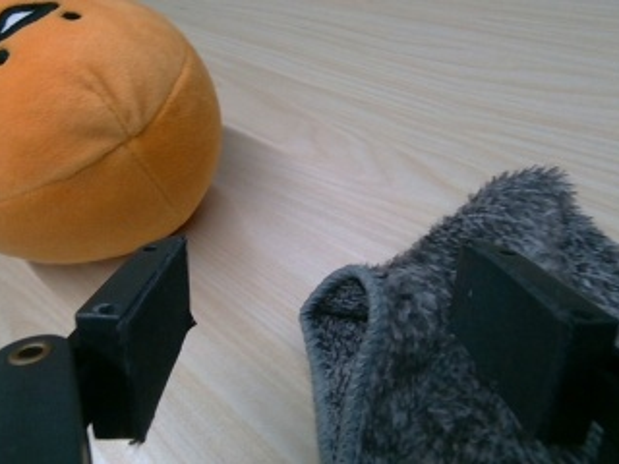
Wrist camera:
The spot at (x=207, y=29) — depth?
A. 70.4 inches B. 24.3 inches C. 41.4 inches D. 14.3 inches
D
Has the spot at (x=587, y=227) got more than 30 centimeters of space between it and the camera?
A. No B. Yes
A
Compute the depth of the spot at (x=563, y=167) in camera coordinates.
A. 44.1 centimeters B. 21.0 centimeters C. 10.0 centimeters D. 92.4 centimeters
B
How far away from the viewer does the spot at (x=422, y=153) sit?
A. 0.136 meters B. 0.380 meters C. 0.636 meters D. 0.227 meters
D
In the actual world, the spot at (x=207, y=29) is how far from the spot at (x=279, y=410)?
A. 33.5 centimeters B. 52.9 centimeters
A
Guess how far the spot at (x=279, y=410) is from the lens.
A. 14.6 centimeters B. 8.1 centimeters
A
